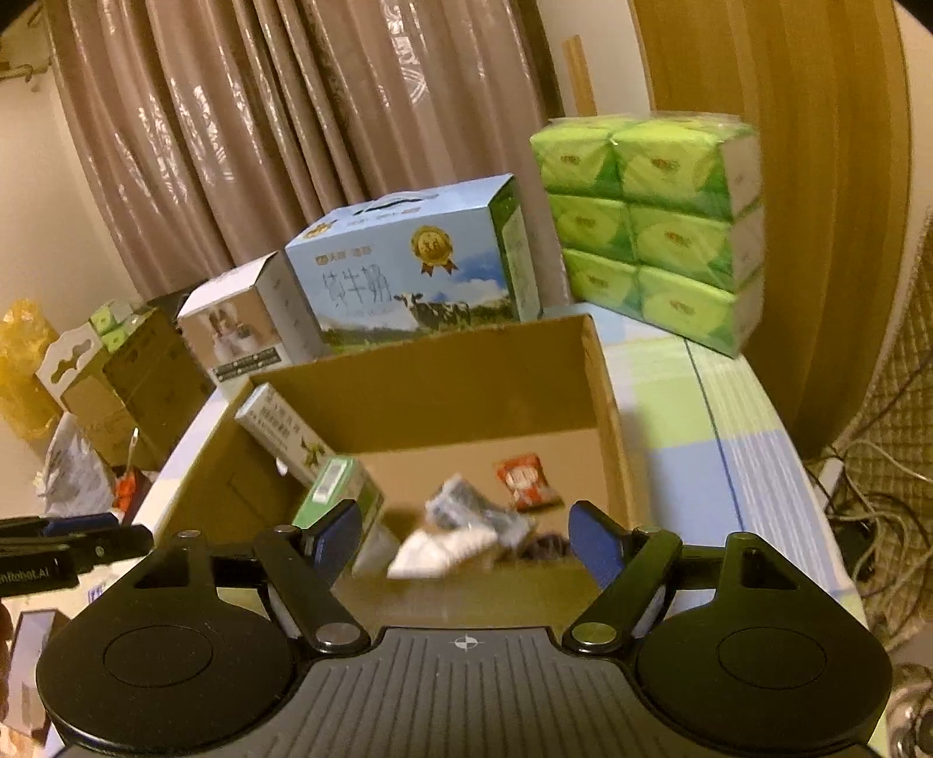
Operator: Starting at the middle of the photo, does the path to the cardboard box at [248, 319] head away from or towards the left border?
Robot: towards
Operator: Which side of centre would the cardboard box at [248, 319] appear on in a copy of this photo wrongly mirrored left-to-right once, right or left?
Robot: right
